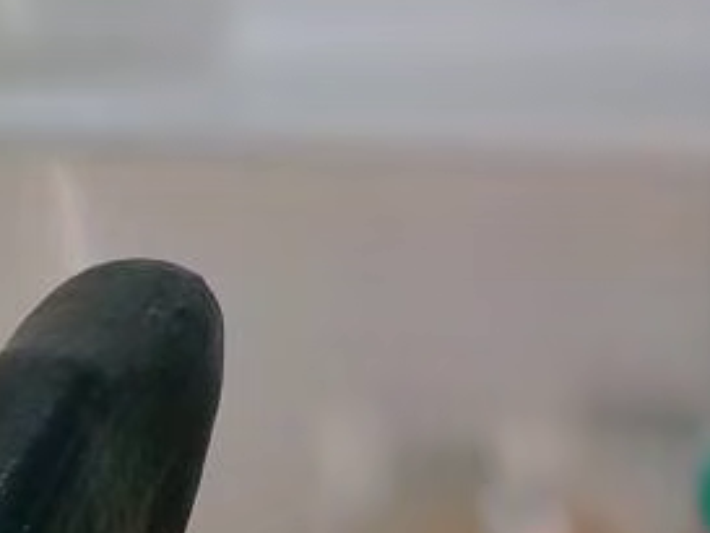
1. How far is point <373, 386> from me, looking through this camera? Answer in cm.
~34.3 centimeters
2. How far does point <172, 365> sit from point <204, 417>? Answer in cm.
~1.0 centimeters
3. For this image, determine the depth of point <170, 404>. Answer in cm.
~8.4 centimeters
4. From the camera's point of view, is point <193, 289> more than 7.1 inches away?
no
